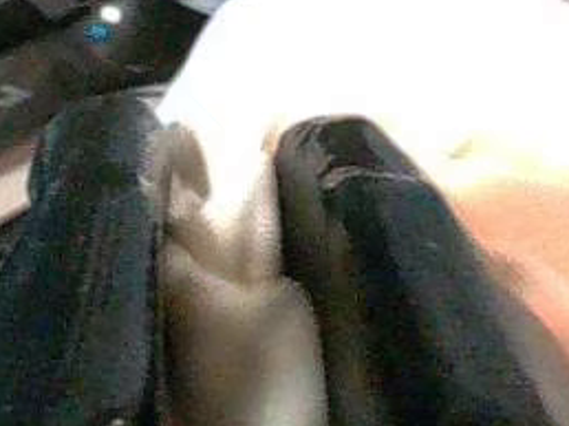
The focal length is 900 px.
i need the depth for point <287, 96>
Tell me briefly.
About 0.11 meters from the camera.
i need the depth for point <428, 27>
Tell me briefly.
About 0.12 meters from the camera.
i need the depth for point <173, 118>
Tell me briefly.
About 0.10 meters from the camera.
